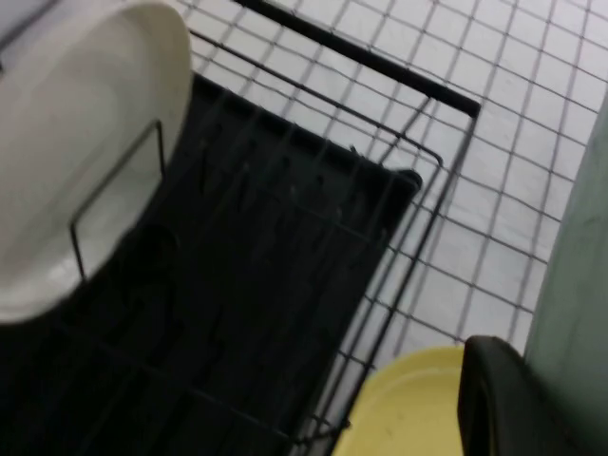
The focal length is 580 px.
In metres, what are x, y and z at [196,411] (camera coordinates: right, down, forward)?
(-0.070, 0.113, 0.369)

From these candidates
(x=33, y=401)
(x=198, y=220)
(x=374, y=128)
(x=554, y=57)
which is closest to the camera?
(x=33, y=401)

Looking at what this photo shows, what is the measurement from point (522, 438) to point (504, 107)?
543mm

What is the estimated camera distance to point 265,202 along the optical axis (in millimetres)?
456

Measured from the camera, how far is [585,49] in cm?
64.4

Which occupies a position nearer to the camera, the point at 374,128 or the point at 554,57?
the point at 374,128

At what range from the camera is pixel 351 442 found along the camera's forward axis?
0.364m

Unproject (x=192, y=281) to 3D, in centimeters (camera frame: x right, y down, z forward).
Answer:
(-8.1, 3.4, 41.1)

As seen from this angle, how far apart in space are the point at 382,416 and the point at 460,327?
105 millimetres

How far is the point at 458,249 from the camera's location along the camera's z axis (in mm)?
479

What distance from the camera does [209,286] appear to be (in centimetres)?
41.2

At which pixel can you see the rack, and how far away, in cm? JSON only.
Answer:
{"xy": [237, 286], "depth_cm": 41.6}

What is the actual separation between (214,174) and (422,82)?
0.231 metres

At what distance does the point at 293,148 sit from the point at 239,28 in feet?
0.492

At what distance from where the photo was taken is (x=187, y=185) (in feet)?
1.467

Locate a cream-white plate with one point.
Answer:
(76, 142)

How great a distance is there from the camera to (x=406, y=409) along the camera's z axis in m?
0.386

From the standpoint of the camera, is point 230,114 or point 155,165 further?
point 230,114

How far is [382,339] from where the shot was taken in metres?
0.415
